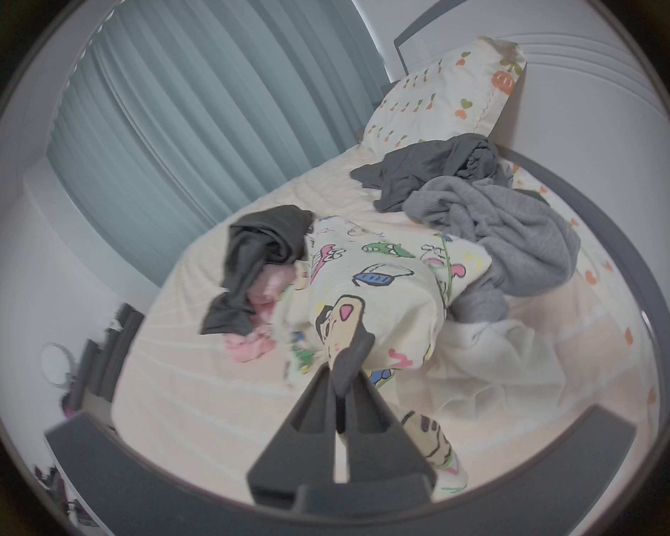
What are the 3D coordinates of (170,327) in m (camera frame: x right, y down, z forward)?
(-0.666, 0.242, 0.565)

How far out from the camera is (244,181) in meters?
1.21

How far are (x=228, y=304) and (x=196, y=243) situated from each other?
1330mm

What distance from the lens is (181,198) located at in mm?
1198

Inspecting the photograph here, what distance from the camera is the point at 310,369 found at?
21.9 centimetres

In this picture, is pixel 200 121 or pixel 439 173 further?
pixel 200 121

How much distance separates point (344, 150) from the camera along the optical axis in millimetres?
1180

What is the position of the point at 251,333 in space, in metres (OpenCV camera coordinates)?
(-0.131, 0.104, 0.266)

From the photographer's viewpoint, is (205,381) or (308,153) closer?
(205,381)

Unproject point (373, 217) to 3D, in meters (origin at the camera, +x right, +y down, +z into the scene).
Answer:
(0.085, -0.110, 0.389)

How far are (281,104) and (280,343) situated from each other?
1.31 metres

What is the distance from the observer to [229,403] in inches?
9.85

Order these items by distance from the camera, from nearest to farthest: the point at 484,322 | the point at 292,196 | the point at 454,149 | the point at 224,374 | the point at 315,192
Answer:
1. the point at 484,322
2. the point at 454,149
3. the point at 224,374
4. the point at 315,192
5. the point at 292,196

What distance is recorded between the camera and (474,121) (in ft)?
0.77

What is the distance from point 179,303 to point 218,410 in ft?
2.05

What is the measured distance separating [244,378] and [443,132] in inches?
23.54

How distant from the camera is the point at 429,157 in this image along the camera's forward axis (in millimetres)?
293

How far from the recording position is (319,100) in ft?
3.00

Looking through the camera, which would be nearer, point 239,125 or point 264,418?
point 264,418

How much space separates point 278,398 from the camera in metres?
0.23

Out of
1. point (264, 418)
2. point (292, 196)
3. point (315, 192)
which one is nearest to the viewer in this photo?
point (264, 418)

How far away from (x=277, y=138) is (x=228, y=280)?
3.790 feet

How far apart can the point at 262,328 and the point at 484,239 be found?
327 mm
